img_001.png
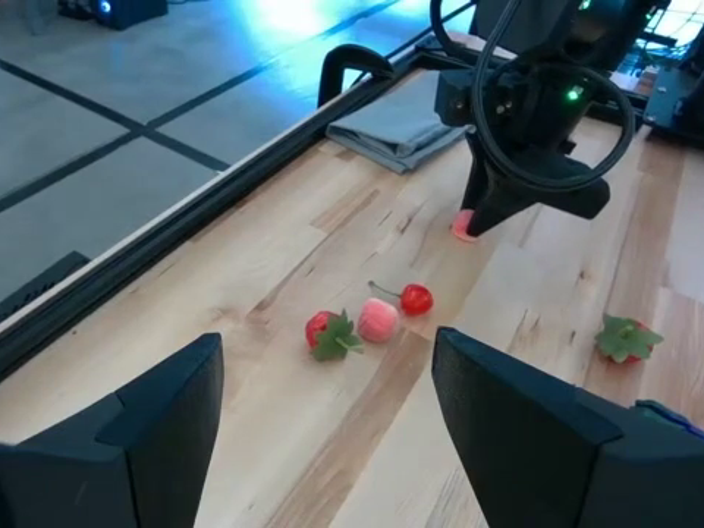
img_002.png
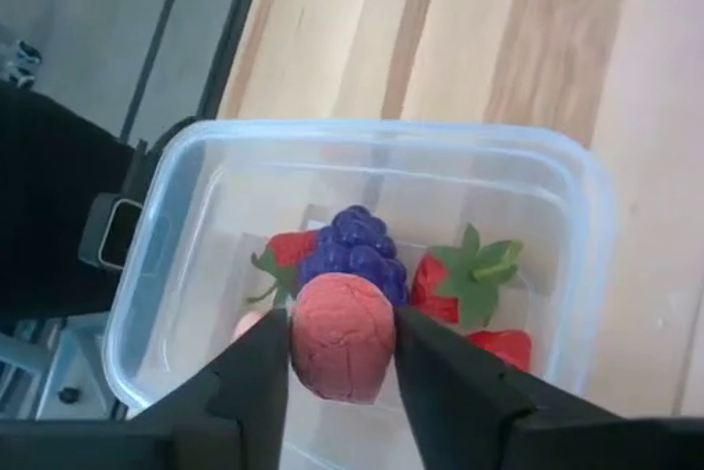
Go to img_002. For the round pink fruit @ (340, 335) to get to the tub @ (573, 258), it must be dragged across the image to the right.
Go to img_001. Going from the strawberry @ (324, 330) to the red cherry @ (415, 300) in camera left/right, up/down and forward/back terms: 7.3 cm right, 1.9 cm up and 3.7 cm forward.
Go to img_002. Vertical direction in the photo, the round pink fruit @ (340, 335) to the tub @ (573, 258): up.
